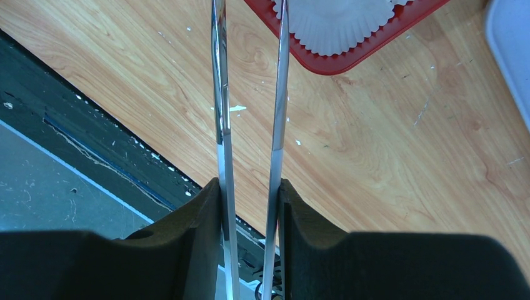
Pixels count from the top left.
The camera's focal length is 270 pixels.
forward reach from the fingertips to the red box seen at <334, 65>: 2 inches
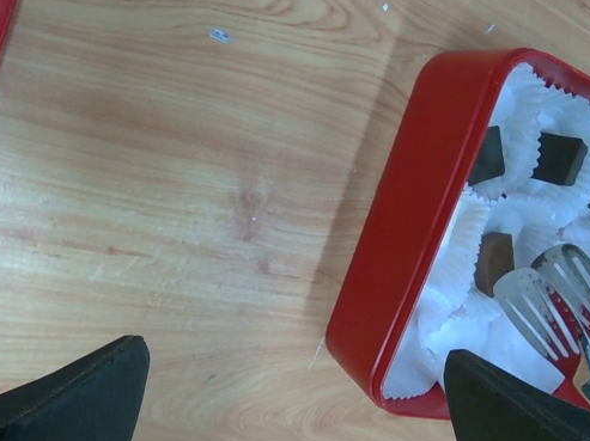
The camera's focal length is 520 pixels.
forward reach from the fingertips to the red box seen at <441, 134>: 5 inches
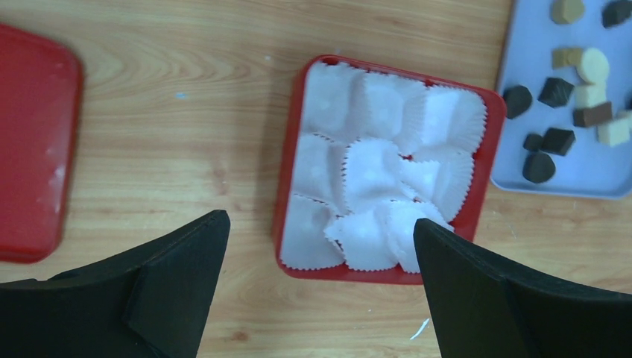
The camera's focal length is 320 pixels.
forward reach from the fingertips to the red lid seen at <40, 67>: 6 inches
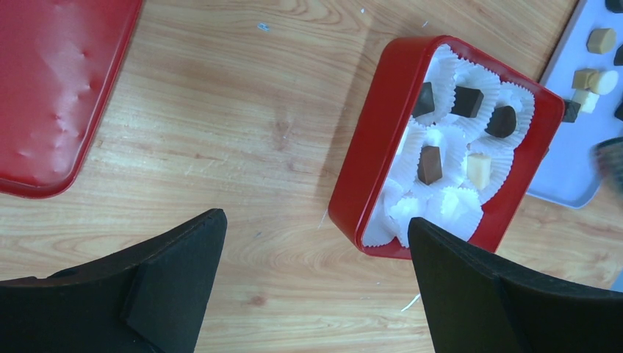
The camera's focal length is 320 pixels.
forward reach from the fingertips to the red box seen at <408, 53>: 6 inches
